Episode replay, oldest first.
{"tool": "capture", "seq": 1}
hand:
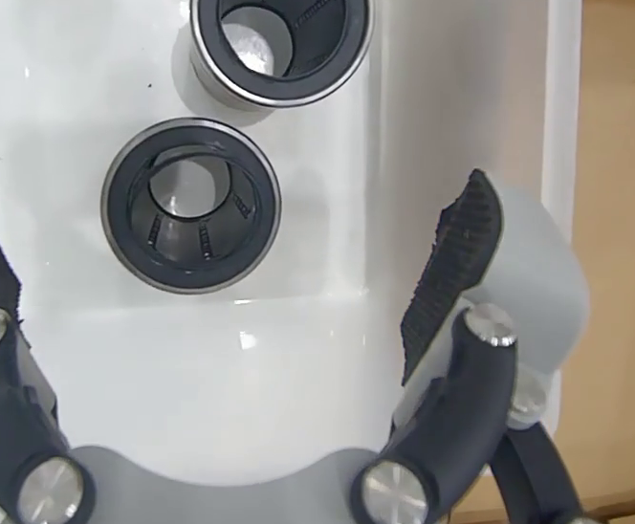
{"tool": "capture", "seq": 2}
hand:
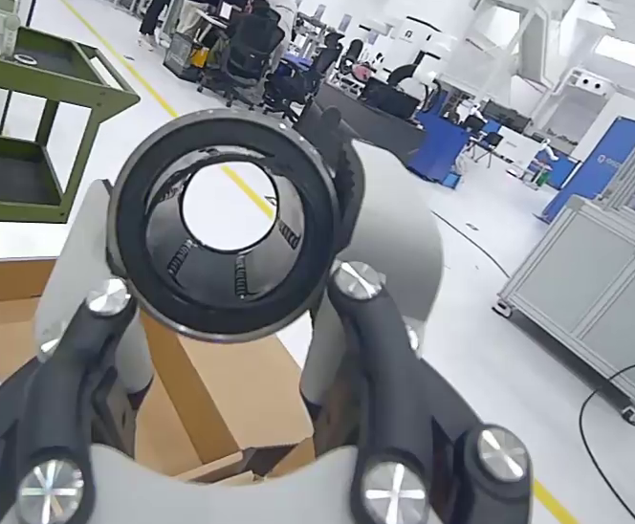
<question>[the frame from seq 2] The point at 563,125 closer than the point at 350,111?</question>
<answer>nope</answer>
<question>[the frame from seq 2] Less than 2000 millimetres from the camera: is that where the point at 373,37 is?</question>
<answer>nope</answer>
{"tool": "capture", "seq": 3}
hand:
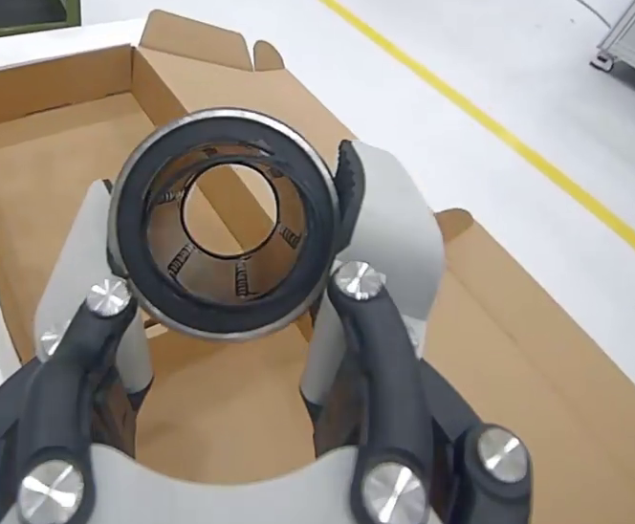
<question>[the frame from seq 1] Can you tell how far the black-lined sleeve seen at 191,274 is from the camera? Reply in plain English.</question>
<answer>Somewhere near 137 millimetres.</answer>
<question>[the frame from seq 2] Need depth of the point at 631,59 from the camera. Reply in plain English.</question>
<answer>About 7970 millimetres from the camera.</answer>
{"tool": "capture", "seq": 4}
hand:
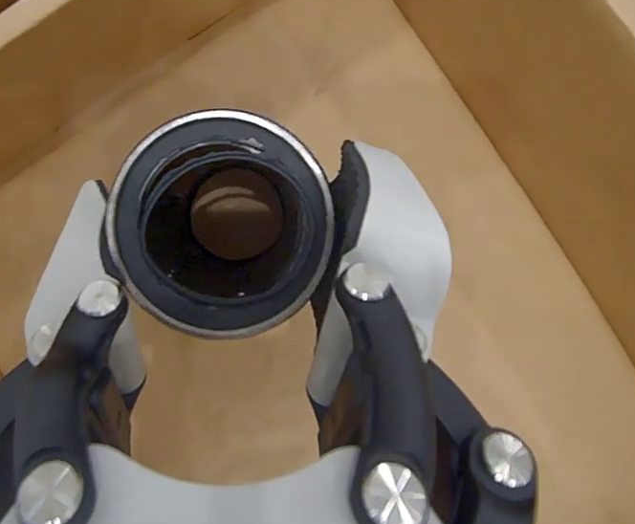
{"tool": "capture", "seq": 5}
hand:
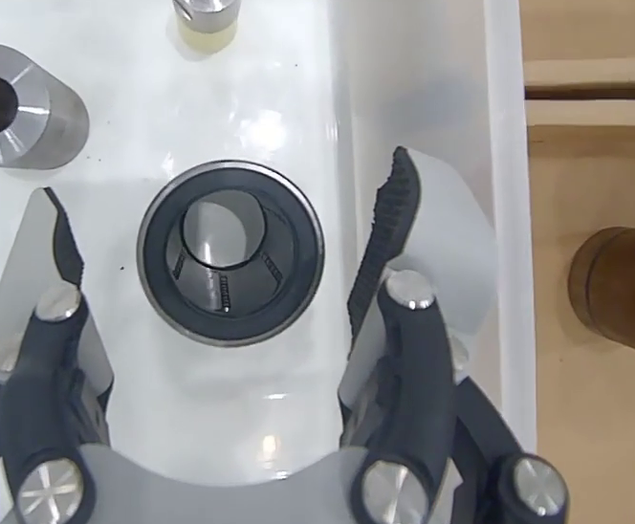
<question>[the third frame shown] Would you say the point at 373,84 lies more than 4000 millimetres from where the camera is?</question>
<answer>nope</answer>
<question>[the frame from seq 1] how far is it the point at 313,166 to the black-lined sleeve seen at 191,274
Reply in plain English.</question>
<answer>About 90 millimetres.</answer>
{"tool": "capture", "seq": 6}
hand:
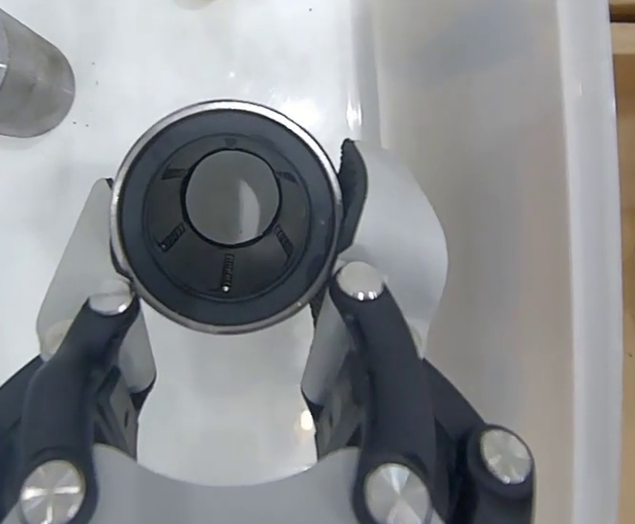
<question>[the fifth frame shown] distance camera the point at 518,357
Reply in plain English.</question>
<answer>Somewhere near 116 millimetres.</answer>
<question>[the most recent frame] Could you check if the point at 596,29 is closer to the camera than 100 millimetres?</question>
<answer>yep</answer>
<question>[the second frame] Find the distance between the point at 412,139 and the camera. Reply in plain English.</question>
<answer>Around 4231 millimetres.</answer>
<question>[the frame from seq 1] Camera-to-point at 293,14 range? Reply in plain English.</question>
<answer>Depth: 166 millimetres.</answer>
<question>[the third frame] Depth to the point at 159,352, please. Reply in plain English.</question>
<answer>About 345 millimetres.</answer>
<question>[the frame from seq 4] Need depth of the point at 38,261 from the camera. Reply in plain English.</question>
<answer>Looks like 164 millimetres.</answer>
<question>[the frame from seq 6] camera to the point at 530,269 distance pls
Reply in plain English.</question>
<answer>Maybe 95 millimetres.</answer>
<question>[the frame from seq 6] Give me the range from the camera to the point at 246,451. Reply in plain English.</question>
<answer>Around 189 millimetres.</answer>
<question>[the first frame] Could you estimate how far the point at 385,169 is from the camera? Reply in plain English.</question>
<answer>I'd estimate 208 millimetres.</answer>
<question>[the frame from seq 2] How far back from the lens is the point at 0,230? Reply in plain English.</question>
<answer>I'd estimate 649 millimetres.</answer>
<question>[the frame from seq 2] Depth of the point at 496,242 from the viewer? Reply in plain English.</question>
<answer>It's 4777 millimetres away.</answer>
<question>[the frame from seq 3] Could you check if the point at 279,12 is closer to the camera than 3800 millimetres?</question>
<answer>yep</answer>
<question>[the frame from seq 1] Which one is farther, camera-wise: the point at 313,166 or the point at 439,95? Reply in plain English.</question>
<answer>The point at 313,166 sits farther back.</answer>
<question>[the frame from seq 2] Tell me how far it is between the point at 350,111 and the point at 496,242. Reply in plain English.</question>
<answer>About 1984 millimetres, straight-line.</answer>
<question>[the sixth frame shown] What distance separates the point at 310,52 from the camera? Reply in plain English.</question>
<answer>160 millimetres from the camera.</answer>
